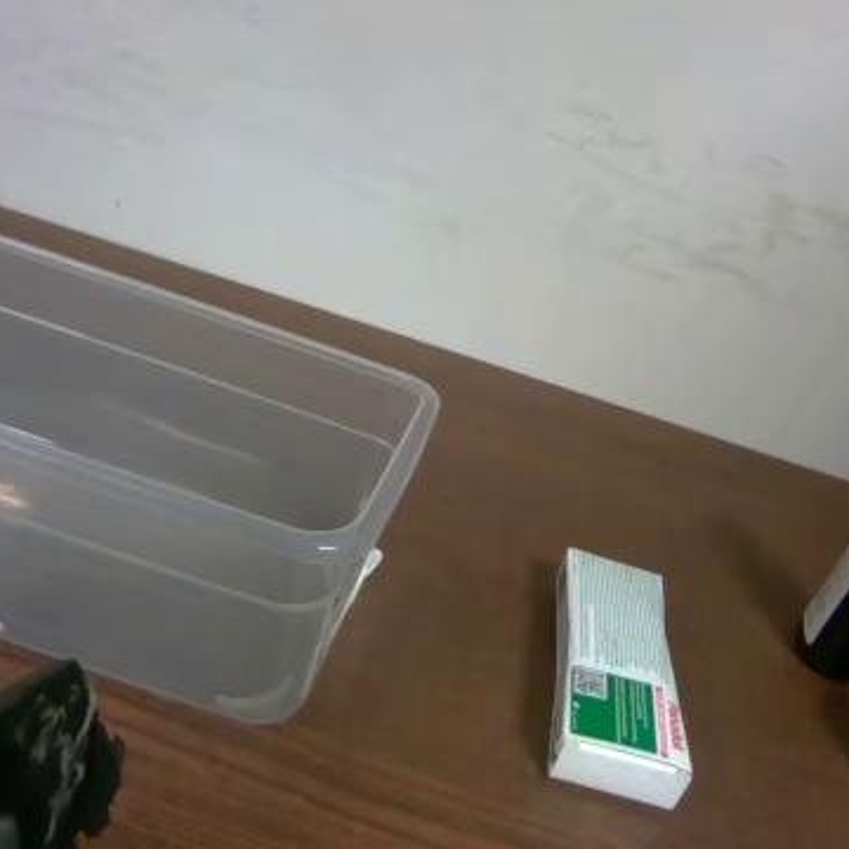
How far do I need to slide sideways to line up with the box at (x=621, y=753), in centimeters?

Right by 6.0 centimeters

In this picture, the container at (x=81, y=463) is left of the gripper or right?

Left

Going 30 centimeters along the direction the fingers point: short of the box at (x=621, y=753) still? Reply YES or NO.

NO

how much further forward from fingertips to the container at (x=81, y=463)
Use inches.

Around 5.4 inches

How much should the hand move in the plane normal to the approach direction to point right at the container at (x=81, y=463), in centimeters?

Left by 11.9 centimeters, down by 3.9 centimeters

